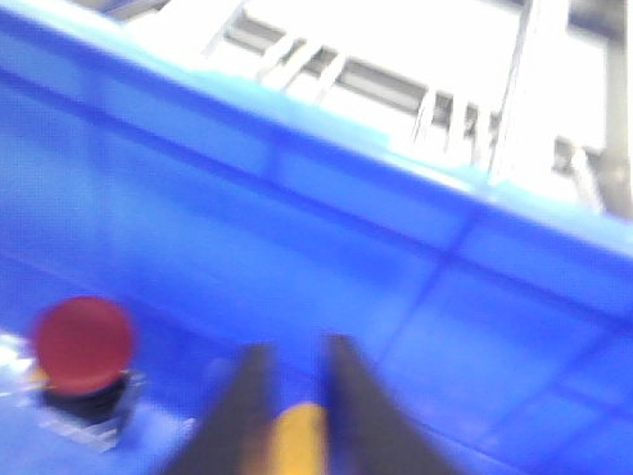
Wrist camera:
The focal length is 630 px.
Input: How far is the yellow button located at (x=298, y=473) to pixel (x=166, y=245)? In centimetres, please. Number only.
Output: 11
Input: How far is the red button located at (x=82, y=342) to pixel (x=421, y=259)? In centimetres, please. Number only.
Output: 13
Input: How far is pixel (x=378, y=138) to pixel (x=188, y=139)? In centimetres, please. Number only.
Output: 7
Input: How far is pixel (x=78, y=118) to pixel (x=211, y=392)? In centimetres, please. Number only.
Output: 15
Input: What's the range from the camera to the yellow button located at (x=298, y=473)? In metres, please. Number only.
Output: 0.21
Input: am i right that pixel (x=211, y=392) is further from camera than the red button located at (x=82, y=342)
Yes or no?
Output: Yes
